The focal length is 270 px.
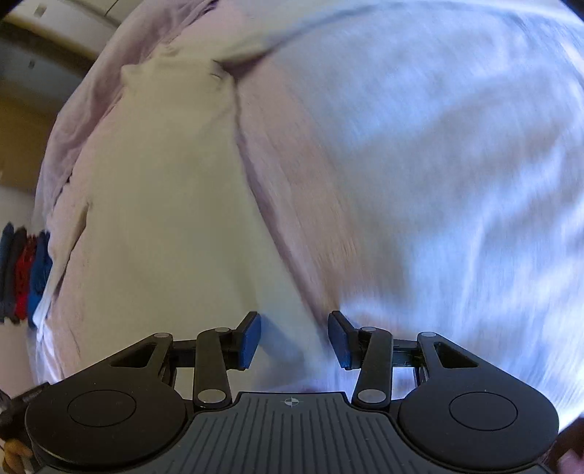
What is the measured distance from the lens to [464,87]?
125mm

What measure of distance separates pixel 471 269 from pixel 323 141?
12.9cm

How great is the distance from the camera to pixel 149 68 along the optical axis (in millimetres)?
368

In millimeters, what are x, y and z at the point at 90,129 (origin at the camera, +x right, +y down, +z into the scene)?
(-463, -306, 481)

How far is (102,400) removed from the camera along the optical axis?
4.8 cm

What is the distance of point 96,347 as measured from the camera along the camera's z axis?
309 millimetres

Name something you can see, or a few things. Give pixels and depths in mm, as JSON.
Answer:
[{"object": "pink blanket", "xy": [420, 182], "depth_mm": 139}]

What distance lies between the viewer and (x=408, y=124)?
0.477 ft

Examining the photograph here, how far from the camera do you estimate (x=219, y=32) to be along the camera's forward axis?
0.933ft

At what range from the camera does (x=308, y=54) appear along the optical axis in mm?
199

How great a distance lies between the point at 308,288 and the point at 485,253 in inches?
4.31

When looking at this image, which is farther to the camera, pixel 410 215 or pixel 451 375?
pixel 410 215

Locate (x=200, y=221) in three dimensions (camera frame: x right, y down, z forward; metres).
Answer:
(-0.070, -0.030, 0.225)

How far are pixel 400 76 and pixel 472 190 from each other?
10.1cm

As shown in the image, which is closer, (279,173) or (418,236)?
(418,236)

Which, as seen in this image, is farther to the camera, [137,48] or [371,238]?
[137,48]

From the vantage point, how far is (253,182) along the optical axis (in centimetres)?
20.3

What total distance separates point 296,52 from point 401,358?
0.27m
